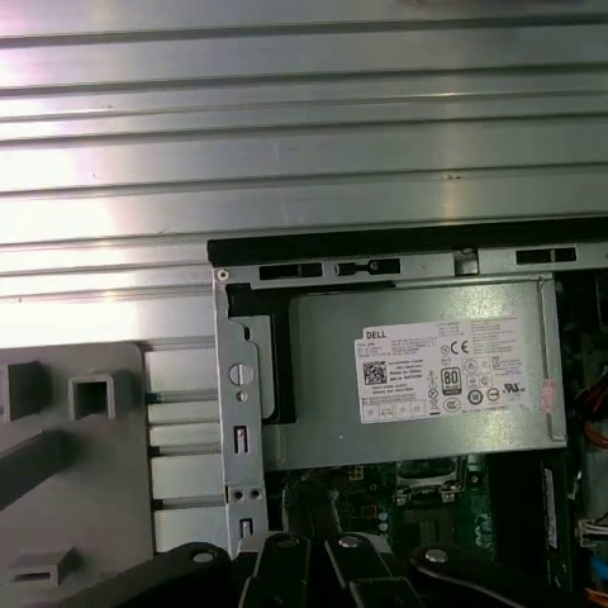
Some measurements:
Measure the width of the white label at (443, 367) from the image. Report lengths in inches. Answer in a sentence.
The white label at (443, 367) is roughly 1.6 in across.
